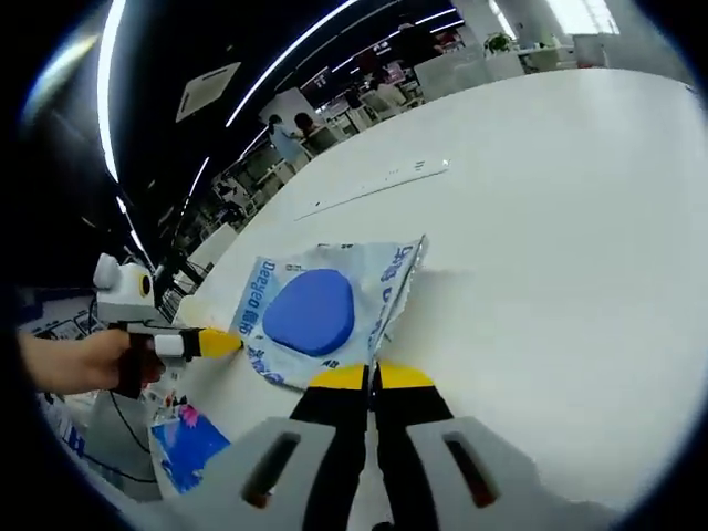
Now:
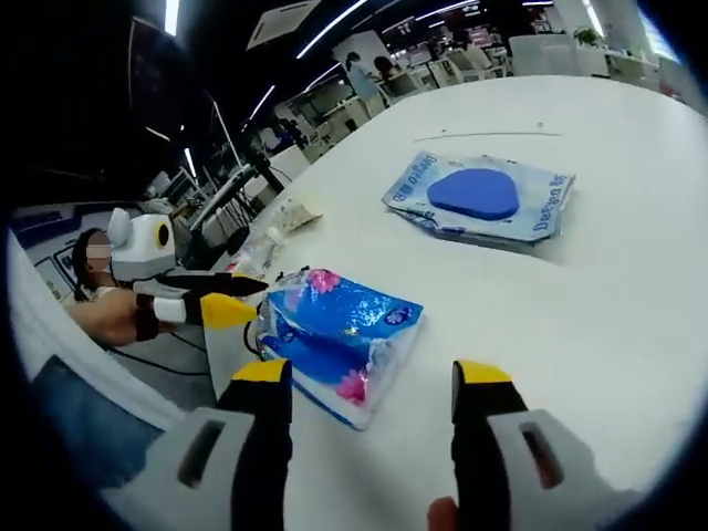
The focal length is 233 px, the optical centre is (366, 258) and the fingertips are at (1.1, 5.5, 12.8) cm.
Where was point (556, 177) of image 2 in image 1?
[398, 255]
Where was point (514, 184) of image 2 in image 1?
[350, 283]
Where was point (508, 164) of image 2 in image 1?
[343, 250]
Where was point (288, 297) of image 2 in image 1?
[166, 431]
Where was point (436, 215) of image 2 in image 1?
[265, 354]
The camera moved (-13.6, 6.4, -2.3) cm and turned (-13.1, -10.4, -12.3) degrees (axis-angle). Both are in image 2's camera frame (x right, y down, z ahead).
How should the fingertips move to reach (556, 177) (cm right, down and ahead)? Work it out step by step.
In image 1: (398, 255)
Lens distortion: too large to triangulate
Depth by eye ≈ 16.2 cm
Right of the camera ≈ 18.9 cm
Down from the camera ≈ -8.0 cm
From the fingertips = (right, down, depth) − fingertips = (18.9, -8.0, 16.2) − (1.1, 5.5, 12.8) = (17.8, -13.5, 3.4) cm
Is that point where the fingertips would close? no
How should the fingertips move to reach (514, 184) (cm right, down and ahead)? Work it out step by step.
In image 1: (350, 283)
Lens distortion: too large to triangulate
Depth by eye ≈ 19.3 cm
Right of the camera ≈ 15.1 cm
Down from the camera ≈ -7.6 cm
From the fingertips = (right, down, depth) − fingertips = (15.1, -7.6, 19.3) − (1.1, 5.5, 12.8) = (14.0, -13.1, 6.5) cm
Is that point where the fingertips would close? no
